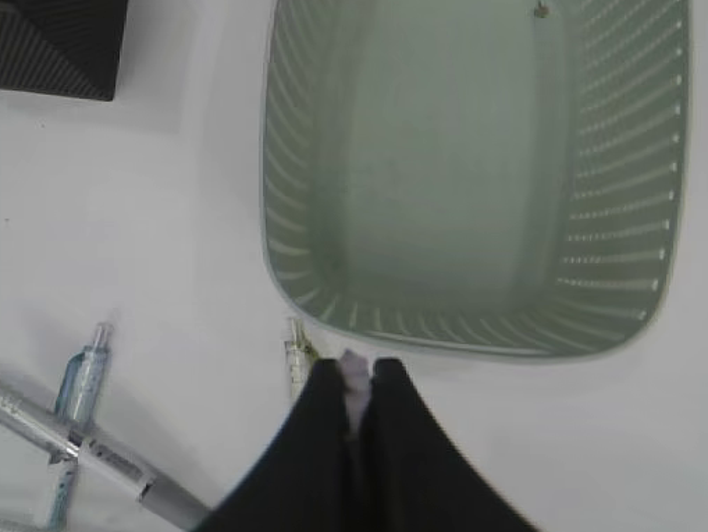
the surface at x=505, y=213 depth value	33.6 centimetres
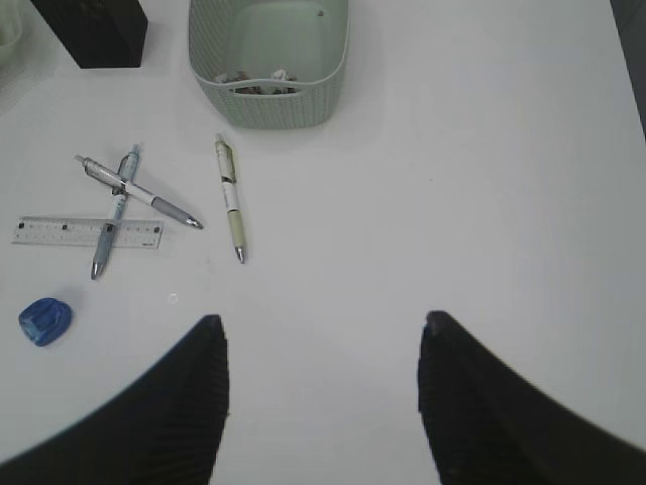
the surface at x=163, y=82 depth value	57.4 centimetres
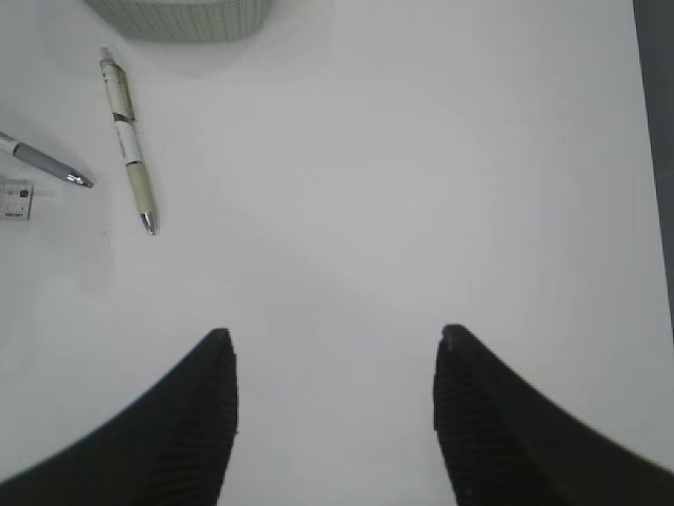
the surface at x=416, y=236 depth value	41.5 centimetres
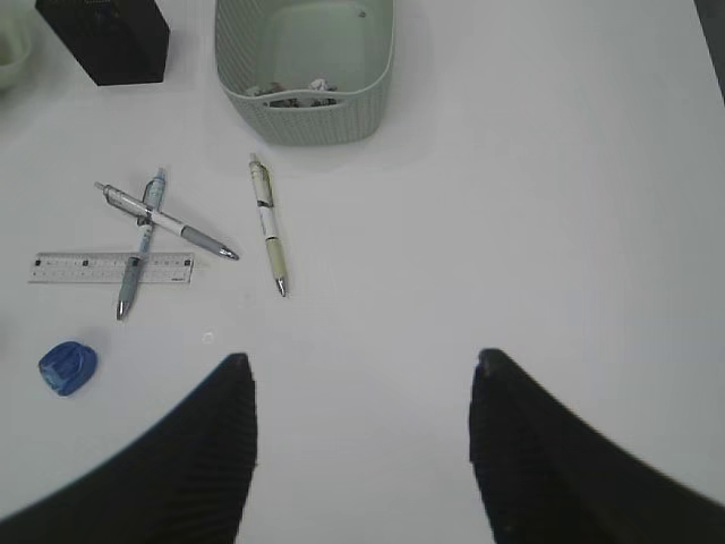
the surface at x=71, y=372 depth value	46.3 centimetres
